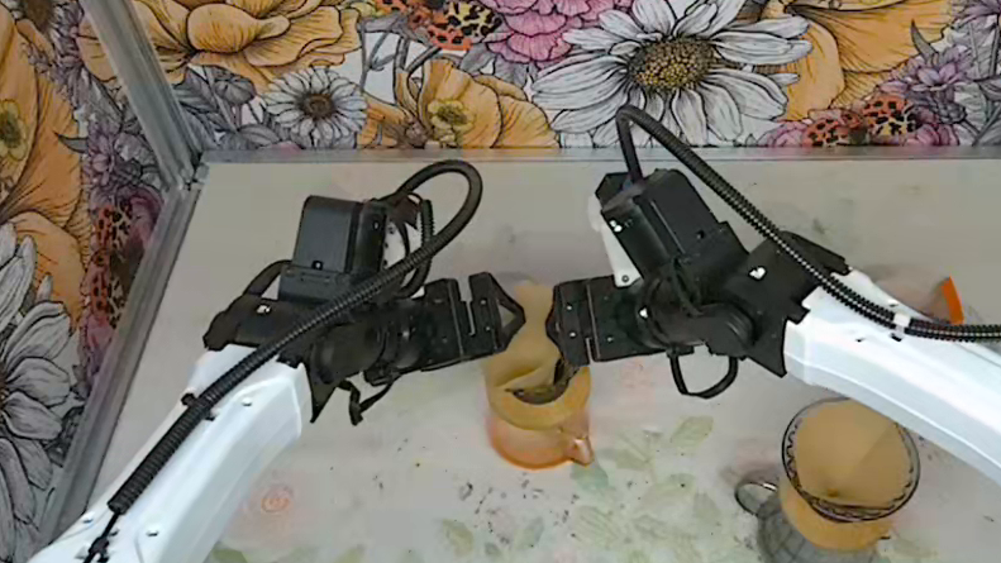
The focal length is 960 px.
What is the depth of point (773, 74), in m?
1.199
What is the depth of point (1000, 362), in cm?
53.4
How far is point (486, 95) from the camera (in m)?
1.218
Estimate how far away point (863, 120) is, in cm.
126.3
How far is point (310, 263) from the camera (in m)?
0.657
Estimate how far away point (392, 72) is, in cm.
119.5
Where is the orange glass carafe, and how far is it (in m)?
(532, 448), 0.973 m
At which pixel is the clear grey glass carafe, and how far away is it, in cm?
(756, 485), 86.9 cm
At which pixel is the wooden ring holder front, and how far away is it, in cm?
(808, 525), 80.8 cm
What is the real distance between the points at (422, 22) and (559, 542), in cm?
61.5
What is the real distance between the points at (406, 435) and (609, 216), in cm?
43.3
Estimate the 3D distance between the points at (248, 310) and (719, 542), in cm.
51.1
